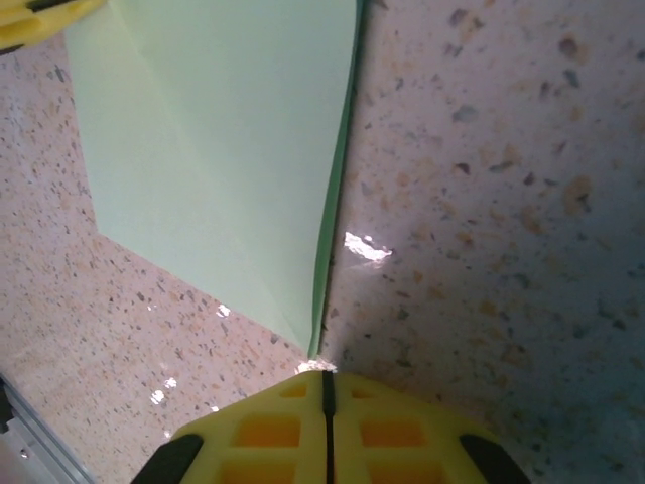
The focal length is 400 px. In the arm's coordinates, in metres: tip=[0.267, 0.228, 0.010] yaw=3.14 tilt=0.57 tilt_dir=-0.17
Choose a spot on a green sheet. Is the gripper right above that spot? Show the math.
Green sheet: pixel (214, 103)
Spot straight below the gripper: (339, 382)
Error right in the image ~ -0.031 m
Error up in the image ~ 0.065 m
Image right, in the arm's axes = (cos(yaw), sin(yaw)) = (cos(3.14), sin(3.14)) = (-1.000, 0.002)
Image up, in the arm's axes = (-sin(yaw), cos(yaw)) = (-0.002, -1.000)
Move = error right * image right + error up * image up = -0.031 * (-1.000, 0.002) + 0.065 * (-0.002, -1.000) = (0.031, -0.065) m
Goal = tip + move = (0.267, 0.228) + (0.031, -0.065) = (0.298, 0.163) m
Length of the move = sqrt(0.031**2 + (-0.065)**2) = 0.072 m
Lined up (within 0.02 m)? 0.072 >= 0.02, so no
